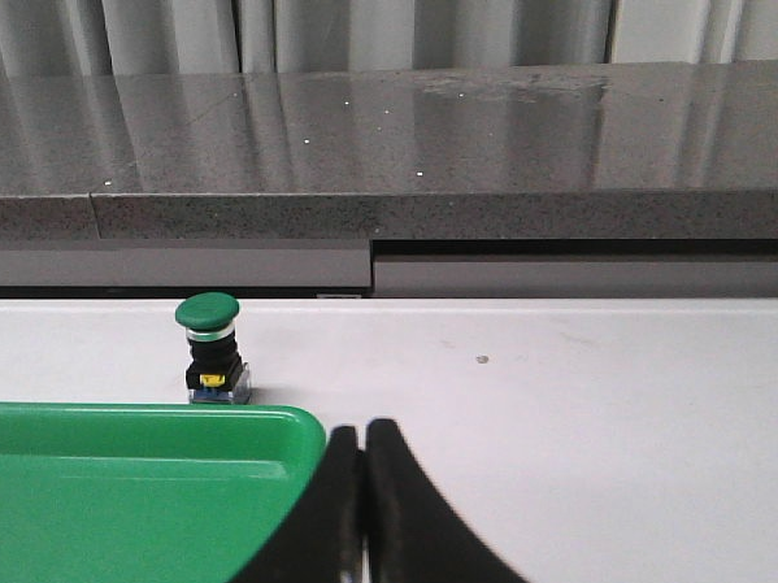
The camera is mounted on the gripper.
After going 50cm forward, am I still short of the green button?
no
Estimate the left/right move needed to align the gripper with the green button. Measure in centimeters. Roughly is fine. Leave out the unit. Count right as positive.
-9
